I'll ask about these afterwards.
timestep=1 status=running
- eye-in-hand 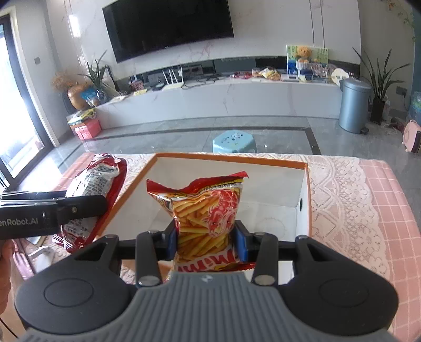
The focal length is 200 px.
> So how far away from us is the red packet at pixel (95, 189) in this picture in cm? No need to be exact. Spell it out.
sixteen centimetres
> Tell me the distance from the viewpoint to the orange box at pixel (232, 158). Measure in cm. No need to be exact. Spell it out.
thirty-five centimetres
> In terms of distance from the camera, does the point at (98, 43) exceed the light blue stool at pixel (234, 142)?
yes
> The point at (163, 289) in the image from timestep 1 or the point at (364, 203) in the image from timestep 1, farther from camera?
the point at (364, 203) in the image from timestep 1
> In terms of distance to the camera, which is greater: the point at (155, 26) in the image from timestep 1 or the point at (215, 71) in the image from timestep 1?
the point at (215, 71) in the image from timestep 1
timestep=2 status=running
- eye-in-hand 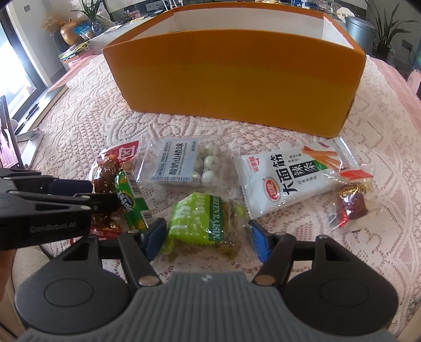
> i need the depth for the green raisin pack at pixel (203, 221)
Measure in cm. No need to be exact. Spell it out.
twelve centimetres
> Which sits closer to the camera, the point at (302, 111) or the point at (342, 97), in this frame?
the point at (342, 97)
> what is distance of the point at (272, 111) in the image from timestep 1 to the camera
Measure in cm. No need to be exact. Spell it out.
one hundred fifty-four centimetres
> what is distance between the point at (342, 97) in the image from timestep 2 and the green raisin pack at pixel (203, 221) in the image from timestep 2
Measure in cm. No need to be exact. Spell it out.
eighteen centimetres
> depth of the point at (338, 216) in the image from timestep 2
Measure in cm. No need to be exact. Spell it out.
fourteen centimetres
